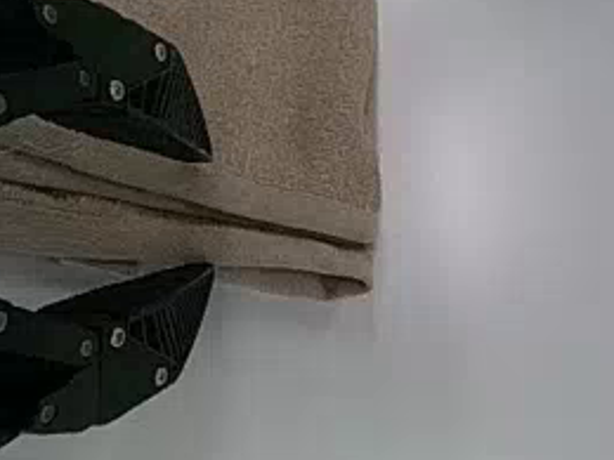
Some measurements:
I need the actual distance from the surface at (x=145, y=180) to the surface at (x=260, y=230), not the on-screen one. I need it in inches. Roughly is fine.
The surface at (x=145, y=180) and the surface at (x=260, y=230) are 2 inches apart.
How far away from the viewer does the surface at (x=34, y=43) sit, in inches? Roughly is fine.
Seen from the camera, the surface at (x=34, y=43) lies at a depth of 5 inches.
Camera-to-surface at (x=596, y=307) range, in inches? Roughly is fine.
Looking through the camera, the surface at (x=596, y=307) is about 11 inches away.
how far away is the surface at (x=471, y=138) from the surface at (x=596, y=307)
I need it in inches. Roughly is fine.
The direct distance between the surface at (x=596, y=307) and the surface at (x=471, y=138) works out to 5 inches.
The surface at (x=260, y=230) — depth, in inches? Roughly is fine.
From where the picture was taken, the surface at (x=260, y=230) is about 9 inches away.
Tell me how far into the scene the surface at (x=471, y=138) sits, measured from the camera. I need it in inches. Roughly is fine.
As far as I can tell, the surface at (x=471, y=138) is 12 inches from the camera.
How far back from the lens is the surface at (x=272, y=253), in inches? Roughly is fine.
From the viewpoint of this photo, the surface at (x=272, y=253) is 8 inches away.
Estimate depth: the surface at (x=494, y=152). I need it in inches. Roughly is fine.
The distance between the lens and the surface at (x=494, y=152) is 12 inches.
